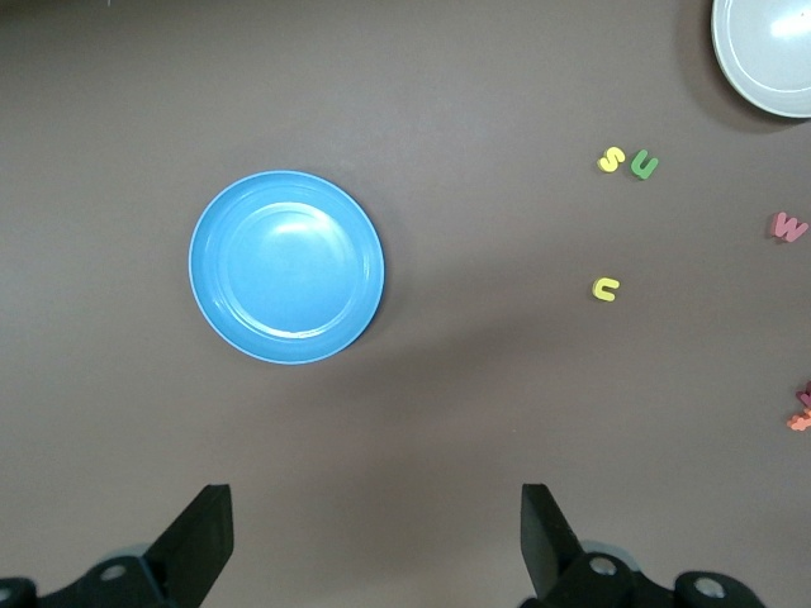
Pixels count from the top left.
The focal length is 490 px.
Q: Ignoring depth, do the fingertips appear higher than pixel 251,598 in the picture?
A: Yes.
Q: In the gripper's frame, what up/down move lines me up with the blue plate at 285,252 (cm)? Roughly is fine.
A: The gripper should go 9 cm up.
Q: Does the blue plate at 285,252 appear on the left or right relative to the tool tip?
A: Left, that's it.
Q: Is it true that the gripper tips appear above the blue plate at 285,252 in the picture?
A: No.
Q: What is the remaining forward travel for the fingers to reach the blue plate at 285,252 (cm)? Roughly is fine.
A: Around 36 cm forward.
